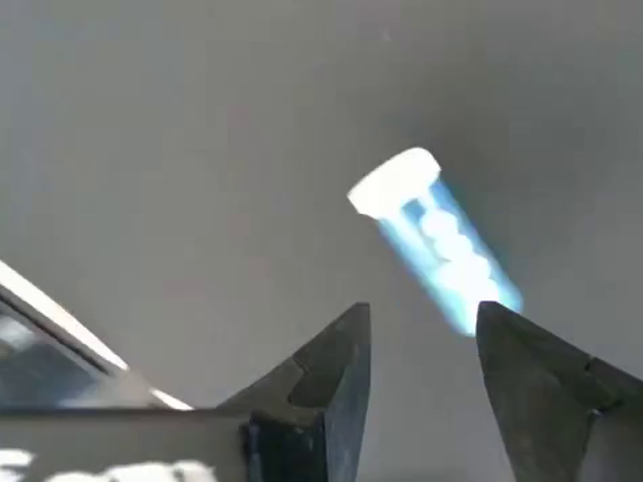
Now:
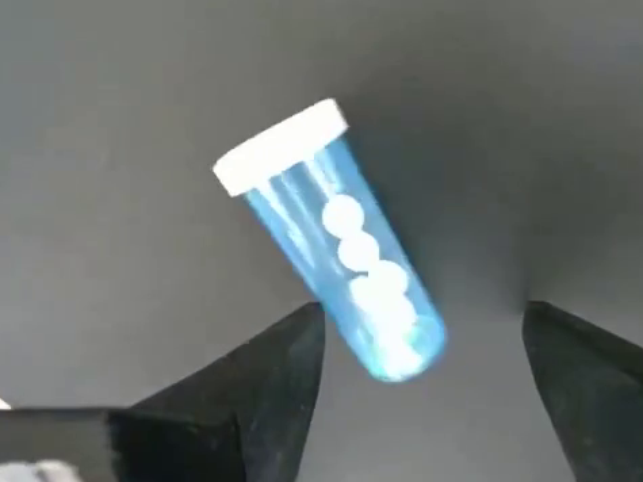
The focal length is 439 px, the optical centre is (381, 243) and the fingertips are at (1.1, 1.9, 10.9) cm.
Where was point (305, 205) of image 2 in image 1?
[413, 221]
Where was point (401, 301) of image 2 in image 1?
[485, 281]
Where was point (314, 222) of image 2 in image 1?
[417, 230]
